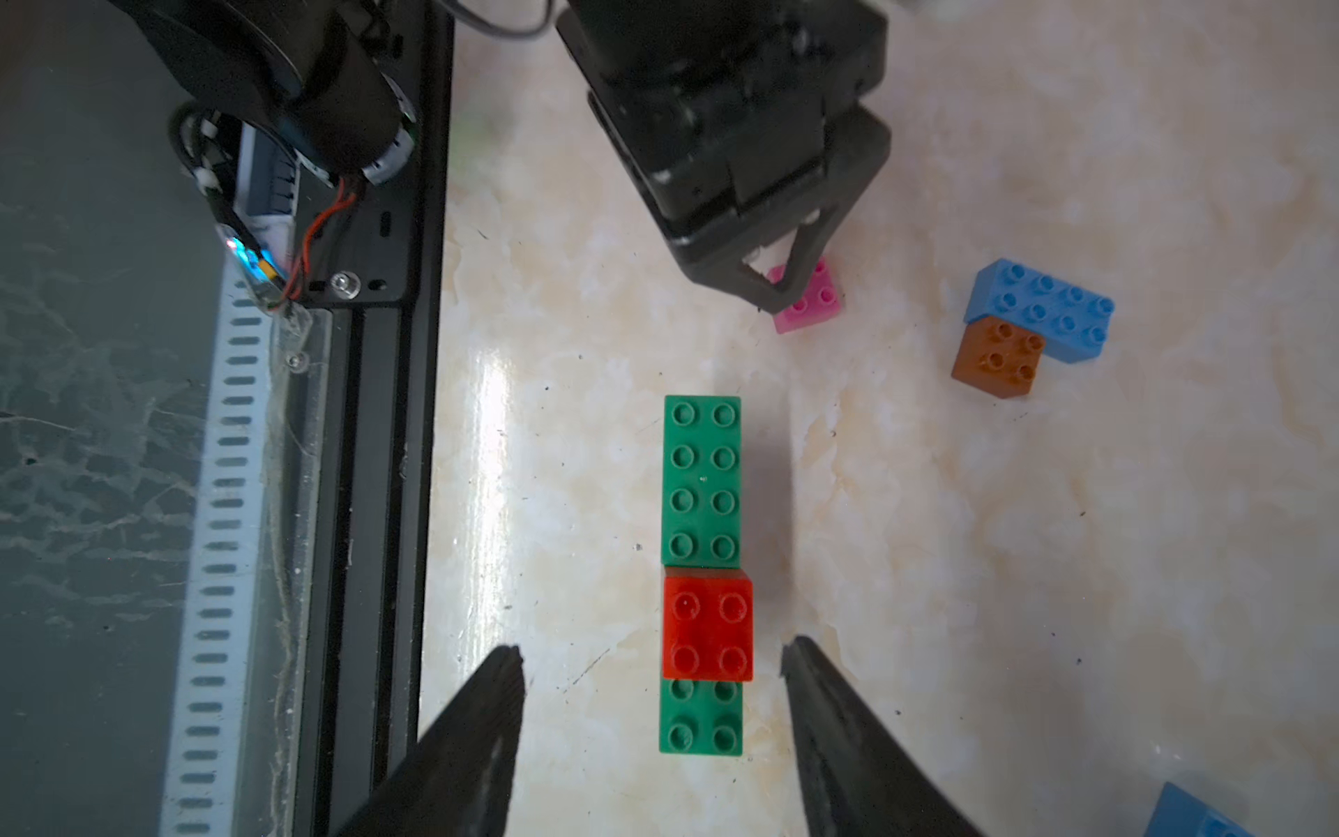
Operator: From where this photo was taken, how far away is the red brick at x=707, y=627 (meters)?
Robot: Approx. 0.162 meters
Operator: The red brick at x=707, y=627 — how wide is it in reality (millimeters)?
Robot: Approx. 31 millimeters
